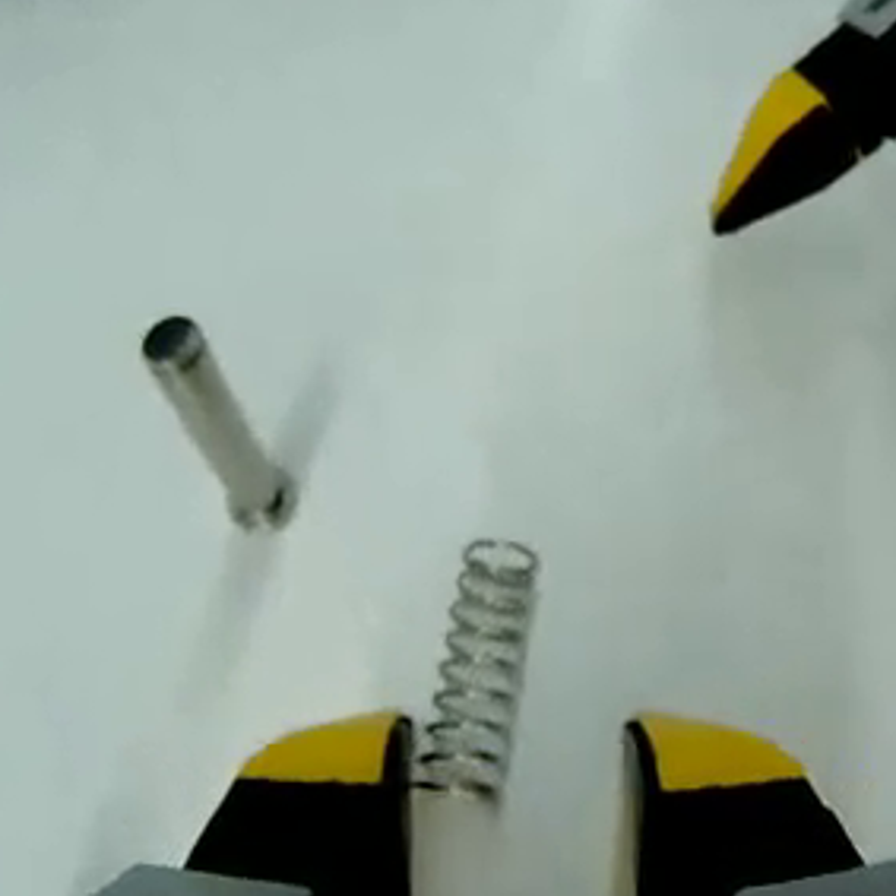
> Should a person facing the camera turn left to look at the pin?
no
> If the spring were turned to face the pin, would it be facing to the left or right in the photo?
left
